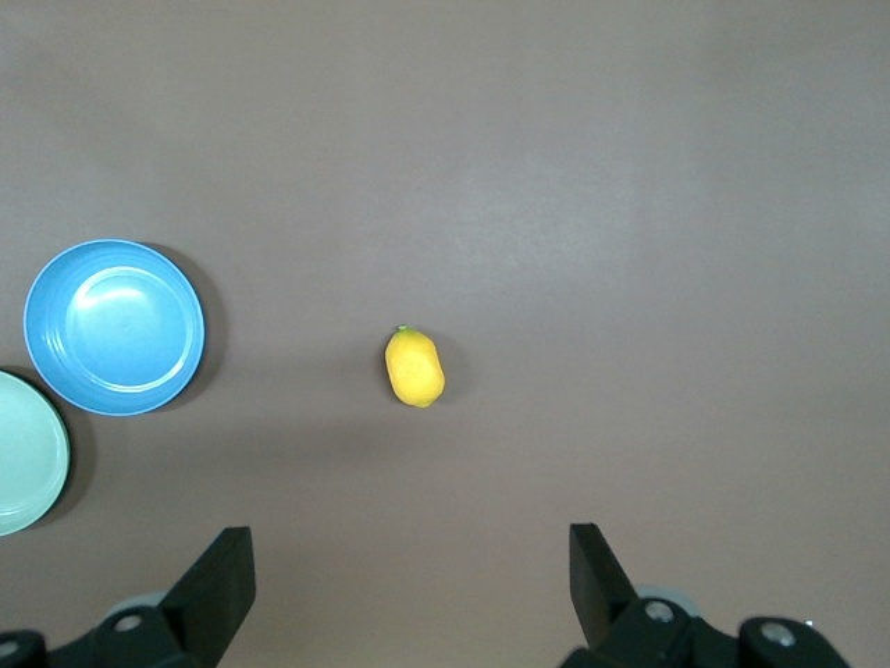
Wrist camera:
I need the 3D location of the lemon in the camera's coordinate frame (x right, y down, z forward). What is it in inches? (-1.4, 1.3, 22.3)
